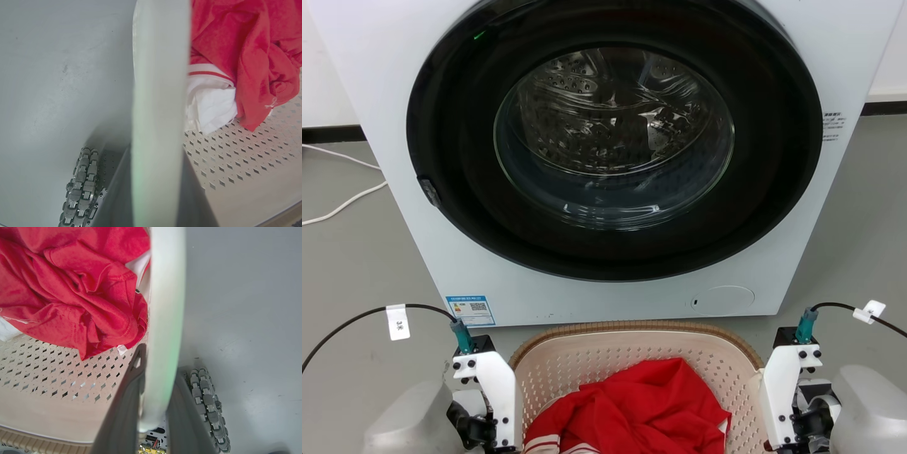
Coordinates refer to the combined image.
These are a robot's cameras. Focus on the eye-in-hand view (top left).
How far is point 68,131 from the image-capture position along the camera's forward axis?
472 mm

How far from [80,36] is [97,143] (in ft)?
1.029

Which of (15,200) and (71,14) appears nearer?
(71,14)

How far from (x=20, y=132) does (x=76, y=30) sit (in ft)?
1.065

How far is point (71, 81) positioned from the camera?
0.418 m

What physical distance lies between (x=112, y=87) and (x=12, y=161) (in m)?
0.382

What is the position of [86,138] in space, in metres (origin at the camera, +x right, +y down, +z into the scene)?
(-0.200, 0.078, 0.492)

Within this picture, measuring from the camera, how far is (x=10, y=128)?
0.435 meters

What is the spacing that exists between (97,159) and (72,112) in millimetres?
151

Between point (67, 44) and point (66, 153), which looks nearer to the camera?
point (67, 44)

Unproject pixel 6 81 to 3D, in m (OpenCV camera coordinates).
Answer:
(-0.363, -0.081, 0.390)

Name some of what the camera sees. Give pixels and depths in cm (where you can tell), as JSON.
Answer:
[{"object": "floor", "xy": [37, 79], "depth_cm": 40.1}, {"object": "white cloth", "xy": [210, 106]}]

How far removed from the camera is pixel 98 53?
0.404 m

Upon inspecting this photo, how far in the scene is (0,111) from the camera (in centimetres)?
41.4

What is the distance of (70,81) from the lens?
0.418 m

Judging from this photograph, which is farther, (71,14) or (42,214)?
(42,214)

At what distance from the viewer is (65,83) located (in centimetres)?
41.7

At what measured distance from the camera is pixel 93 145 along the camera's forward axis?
1.657 feet
